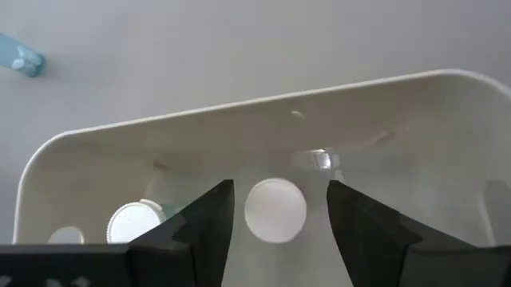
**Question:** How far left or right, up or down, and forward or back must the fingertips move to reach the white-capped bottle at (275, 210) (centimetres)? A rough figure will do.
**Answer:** 0cm left, 0cm down and 1cm back, gripper frame.

